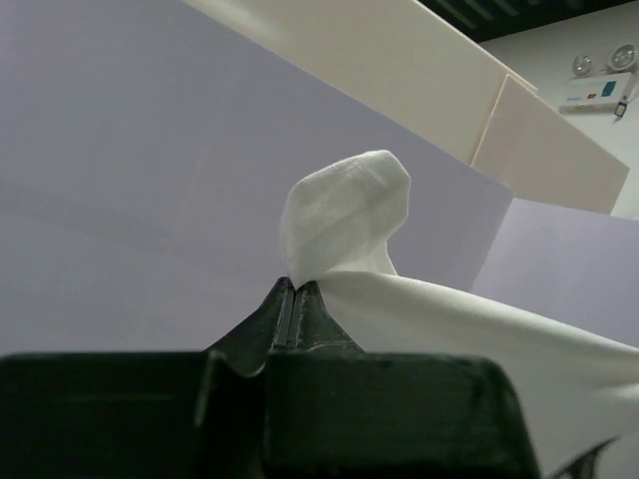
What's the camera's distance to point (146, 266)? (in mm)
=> About 652 millimetres
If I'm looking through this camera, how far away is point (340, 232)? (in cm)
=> About 17.2 centimetres
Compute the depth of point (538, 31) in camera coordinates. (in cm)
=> About 418.4 centimetres
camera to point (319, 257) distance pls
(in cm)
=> About 16.9 centimetres
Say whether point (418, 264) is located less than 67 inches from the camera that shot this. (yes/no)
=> Yes
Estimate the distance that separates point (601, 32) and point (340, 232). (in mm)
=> About 4796 millimetres
